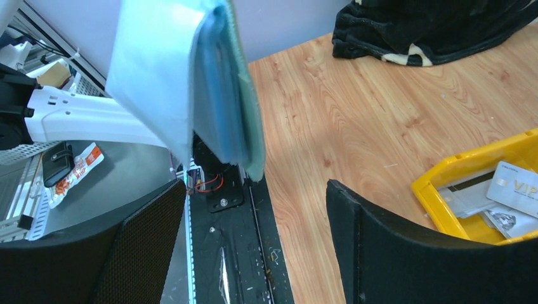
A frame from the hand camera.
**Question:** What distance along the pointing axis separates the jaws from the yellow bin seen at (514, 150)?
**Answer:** 15.2 centimetres

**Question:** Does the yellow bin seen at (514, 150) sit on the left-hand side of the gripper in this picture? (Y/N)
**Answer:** N

